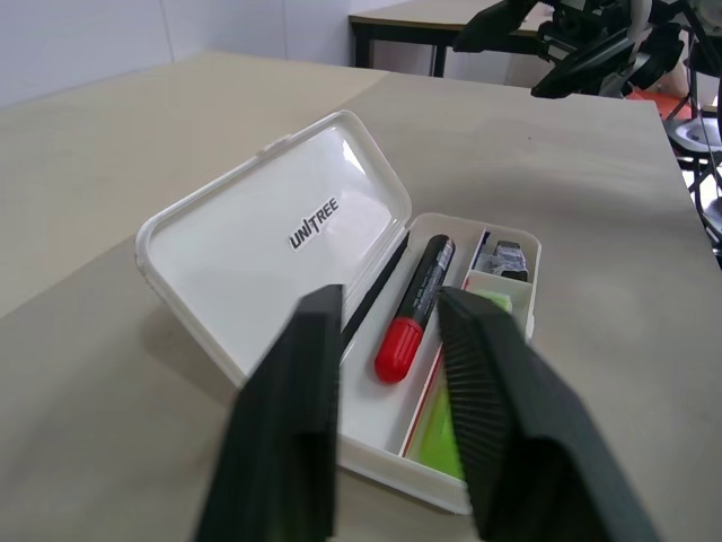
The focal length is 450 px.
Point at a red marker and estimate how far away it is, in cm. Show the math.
Pixel: (404, 333)
Edges: (400, 303), (430, 314)
Apparent size = sqrt((430 - 400)^2 + (314 - 303)^2) = 32 px
True size ≈ 1.7 cm
Depth = focal length * true size / apparent size = 450 * 1.7 / 32 = 23.9 cm
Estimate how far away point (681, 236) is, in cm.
33.9
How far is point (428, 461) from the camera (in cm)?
17.3
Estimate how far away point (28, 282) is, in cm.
28.1
